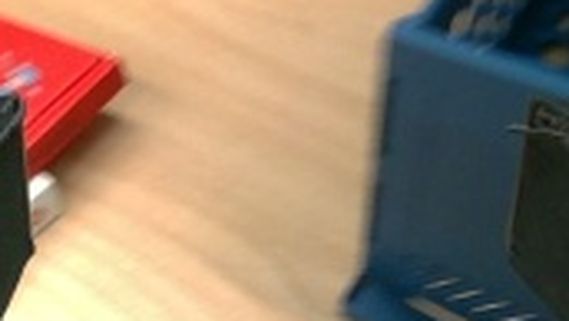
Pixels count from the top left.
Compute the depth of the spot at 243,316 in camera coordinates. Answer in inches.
8.4 in

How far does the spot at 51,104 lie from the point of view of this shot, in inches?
9.1 in

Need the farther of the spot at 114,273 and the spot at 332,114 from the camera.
the spot at 332,114

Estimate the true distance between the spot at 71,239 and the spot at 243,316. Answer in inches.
2.4 in

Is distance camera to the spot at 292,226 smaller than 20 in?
yes

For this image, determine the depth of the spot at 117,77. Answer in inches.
9.7 in

